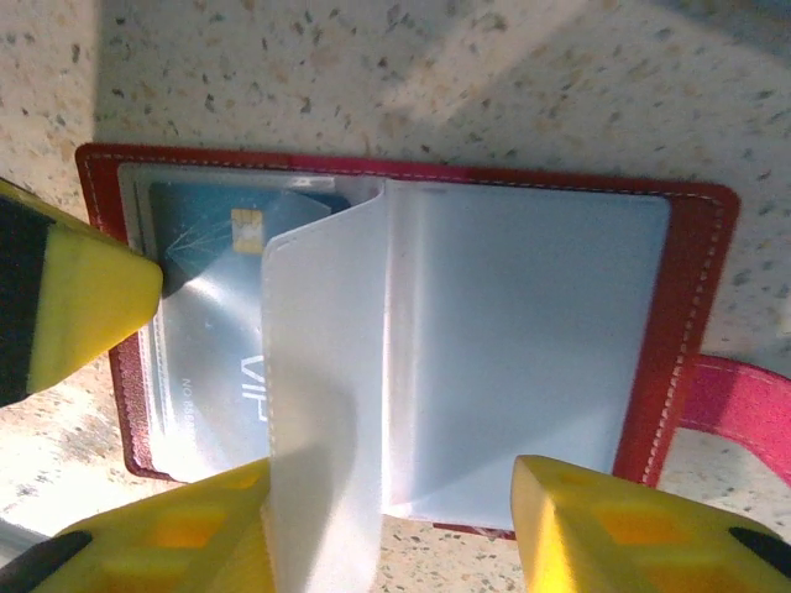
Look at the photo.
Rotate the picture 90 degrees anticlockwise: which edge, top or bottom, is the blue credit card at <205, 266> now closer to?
bottom

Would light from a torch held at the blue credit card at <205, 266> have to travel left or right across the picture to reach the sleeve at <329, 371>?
right

